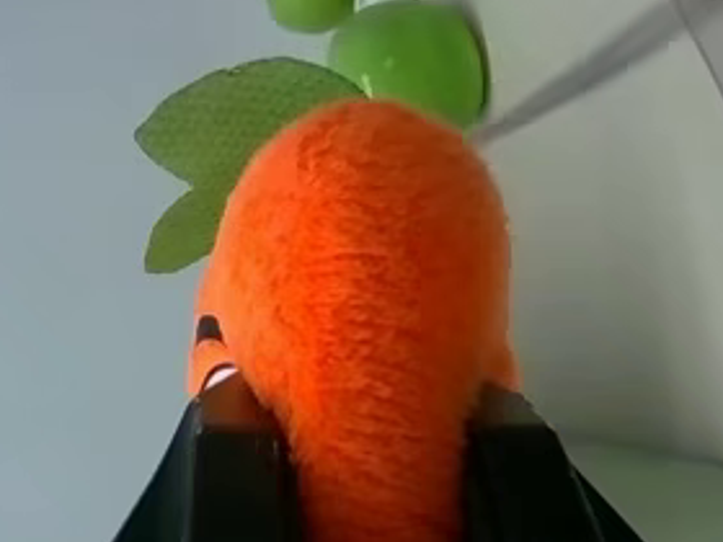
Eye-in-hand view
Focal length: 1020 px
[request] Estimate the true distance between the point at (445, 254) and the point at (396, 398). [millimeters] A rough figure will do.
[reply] around 12 millimeters
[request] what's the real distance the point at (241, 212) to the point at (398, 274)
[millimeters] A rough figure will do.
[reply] around 15 millimeters
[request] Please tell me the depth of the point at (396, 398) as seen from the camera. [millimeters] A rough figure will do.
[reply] around 75 millimeters
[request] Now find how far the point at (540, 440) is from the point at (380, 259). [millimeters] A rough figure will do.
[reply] around 18 millimeters
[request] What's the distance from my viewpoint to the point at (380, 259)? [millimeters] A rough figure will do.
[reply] around 77 millimeters
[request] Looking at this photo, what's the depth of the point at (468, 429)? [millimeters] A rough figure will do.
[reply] around 78 millimeters
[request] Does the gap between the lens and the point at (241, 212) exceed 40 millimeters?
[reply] yes
